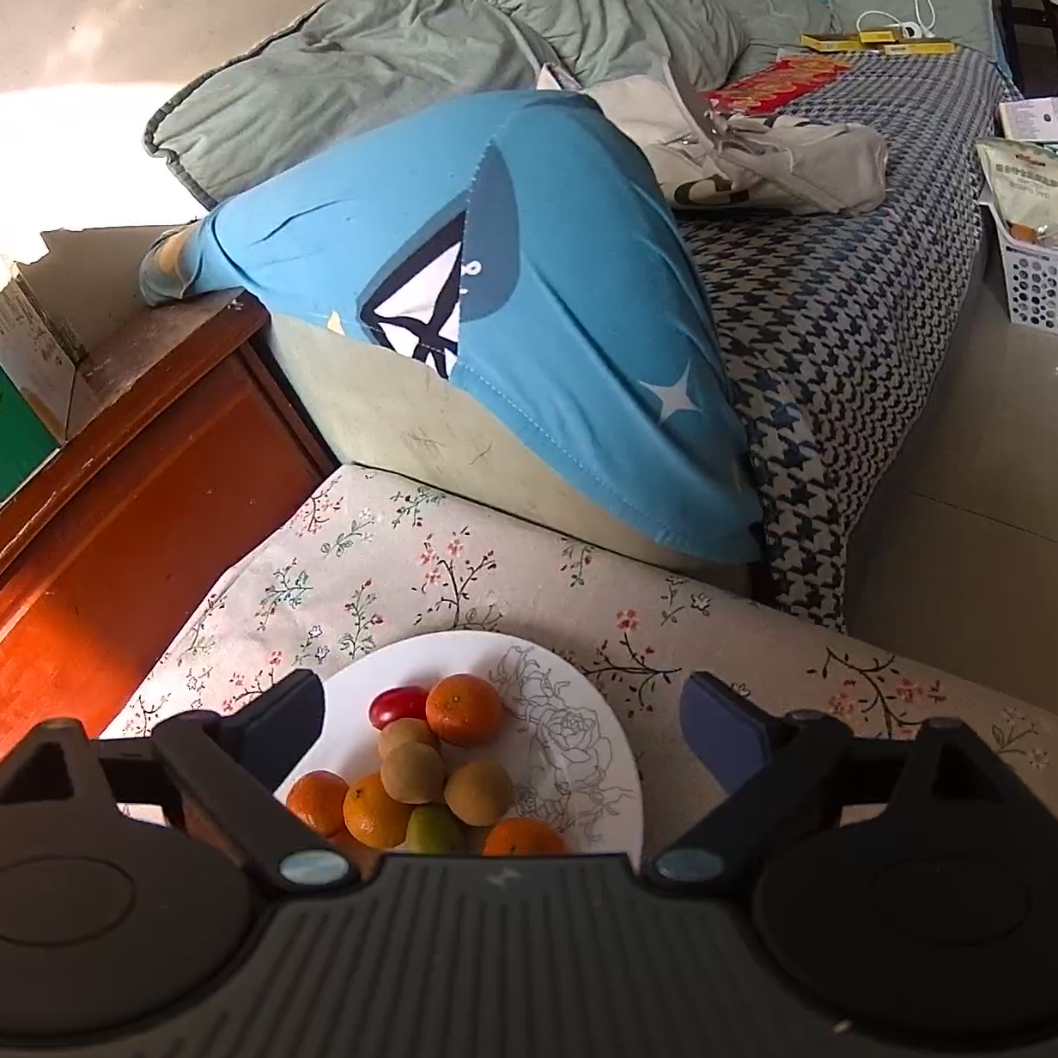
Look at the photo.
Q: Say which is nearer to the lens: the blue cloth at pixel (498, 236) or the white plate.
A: blue cloth
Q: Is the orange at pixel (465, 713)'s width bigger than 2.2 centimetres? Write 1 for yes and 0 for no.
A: 1
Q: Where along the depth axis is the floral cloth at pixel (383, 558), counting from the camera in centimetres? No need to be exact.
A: 39
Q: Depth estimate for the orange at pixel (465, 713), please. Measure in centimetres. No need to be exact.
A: 26
